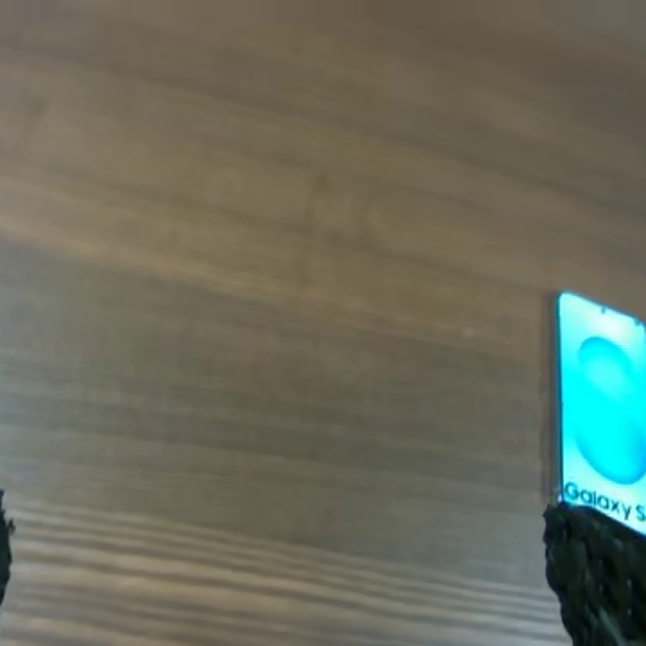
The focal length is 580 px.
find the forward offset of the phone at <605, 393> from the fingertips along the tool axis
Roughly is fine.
About 23 centimetres
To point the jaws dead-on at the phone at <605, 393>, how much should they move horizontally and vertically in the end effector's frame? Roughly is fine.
Right: 19 centimetres, down: 12 centimetres
